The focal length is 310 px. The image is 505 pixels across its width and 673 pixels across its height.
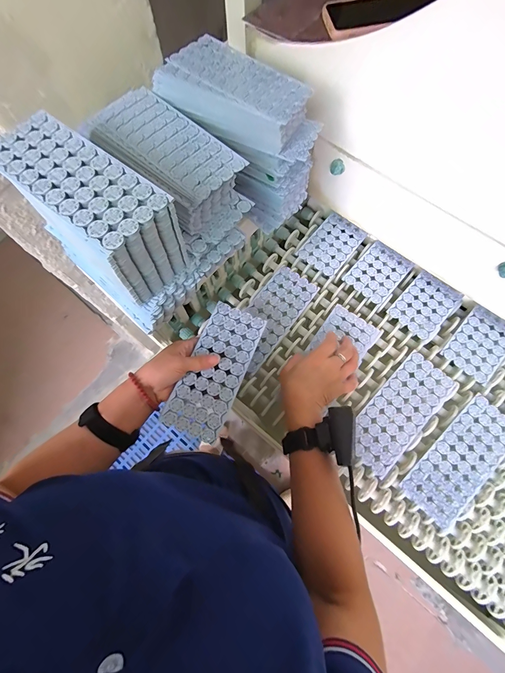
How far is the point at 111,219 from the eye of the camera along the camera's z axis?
286 millimetres

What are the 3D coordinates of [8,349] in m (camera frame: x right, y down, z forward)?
(-1.438, 0.075, 1.824)

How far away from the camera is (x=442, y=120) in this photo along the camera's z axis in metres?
0.439

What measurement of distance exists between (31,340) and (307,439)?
6.393 ft

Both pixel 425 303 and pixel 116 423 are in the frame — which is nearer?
pixel 116 423

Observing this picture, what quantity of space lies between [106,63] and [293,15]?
338mm

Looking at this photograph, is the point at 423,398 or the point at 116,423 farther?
the point at 423,398

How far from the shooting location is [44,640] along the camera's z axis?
0.511 feet

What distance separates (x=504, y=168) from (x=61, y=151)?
0.578 metres

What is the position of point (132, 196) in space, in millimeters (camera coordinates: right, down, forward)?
(-114, -134, 296)

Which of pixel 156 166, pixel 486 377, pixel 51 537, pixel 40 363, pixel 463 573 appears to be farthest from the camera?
pixel 40 363

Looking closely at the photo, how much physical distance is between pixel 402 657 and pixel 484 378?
4.224ft

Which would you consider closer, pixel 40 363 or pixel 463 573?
pixel 463 573

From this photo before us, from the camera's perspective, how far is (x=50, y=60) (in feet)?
1.624

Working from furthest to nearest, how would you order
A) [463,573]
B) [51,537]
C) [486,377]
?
[486,377] → [463,573] → [51,537]

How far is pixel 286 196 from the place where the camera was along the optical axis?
455 mm

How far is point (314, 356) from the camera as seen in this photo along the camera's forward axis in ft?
1.475

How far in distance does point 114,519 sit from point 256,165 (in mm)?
439

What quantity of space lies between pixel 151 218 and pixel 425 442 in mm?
513

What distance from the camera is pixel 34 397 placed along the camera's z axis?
5.383 feet

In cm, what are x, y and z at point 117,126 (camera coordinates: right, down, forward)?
(-17.2, -26.8, 39.7)

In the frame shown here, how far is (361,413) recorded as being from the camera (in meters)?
0.493

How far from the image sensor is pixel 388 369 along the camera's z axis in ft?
1.700
